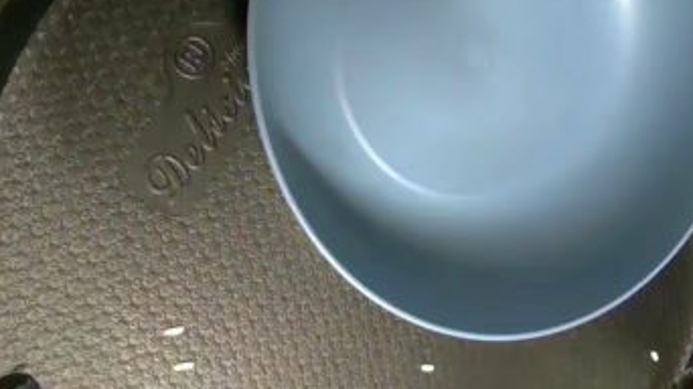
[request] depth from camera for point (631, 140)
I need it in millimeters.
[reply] I'd estimate 276 mm.
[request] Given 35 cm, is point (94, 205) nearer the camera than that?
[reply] Yes
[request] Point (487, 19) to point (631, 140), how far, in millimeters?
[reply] Looks like 82 mm.
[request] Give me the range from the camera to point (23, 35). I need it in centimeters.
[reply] Approximately 20.2 cm.
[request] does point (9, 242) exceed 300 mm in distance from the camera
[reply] No
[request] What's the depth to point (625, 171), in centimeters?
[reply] 27.3 cm.
